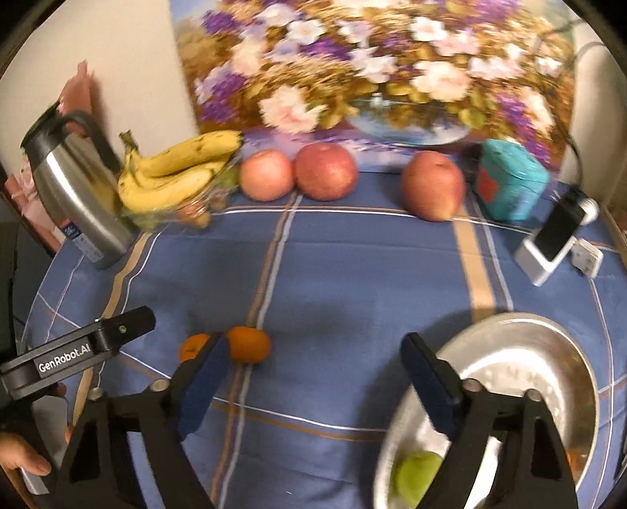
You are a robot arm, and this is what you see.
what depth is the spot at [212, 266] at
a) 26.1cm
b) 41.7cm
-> a)
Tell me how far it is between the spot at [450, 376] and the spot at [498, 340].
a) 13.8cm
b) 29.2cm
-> a)
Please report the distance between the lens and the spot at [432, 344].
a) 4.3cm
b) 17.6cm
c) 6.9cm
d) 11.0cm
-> b)
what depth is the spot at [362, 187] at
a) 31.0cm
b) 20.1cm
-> a)
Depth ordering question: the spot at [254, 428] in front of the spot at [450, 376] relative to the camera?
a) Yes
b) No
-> b)
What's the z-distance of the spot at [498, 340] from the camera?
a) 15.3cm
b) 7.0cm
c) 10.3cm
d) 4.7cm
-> a)
